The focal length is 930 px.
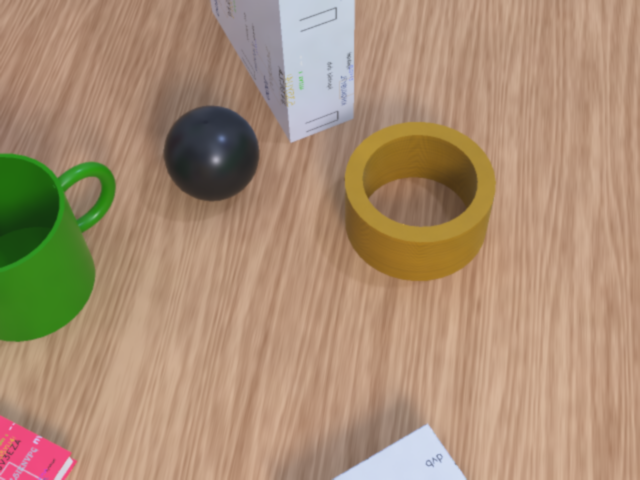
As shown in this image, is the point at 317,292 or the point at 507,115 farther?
the point at 507,115

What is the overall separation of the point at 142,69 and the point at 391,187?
0.23 meters

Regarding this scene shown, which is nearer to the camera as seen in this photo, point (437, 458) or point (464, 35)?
point (437, 458)

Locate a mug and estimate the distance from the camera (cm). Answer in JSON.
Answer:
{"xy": [59, 261], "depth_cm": 57.4}

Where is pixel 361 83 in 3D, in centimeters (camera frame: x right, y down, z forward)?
(3.2, -12.2, 72.9)

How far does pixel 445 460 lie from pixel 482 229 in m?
0.16

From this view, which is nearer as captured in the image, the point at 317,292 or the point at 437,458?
the point at 437,458

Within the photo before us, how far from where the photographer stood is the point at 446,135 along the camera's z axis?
636 mm

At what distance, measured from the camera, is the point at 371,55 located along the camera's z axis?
0.74 metres

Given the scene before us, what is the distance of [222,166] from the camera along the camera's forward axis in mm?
622

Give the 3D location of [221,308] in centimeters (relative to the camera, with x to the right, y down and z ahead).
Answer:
(-6.6, 4.6, 62.1)

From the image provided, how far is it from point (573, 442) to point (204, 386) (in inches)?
9.06

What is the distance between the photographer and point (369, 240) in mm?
612

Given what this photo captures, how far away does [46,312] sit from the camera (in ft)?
1.95

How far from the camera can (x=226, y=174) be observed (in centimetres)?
62.5

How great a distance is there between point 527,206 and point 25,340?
13.99 inches

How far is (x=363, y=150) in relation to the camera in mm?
631

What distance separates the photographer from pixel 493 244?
2.112 ft
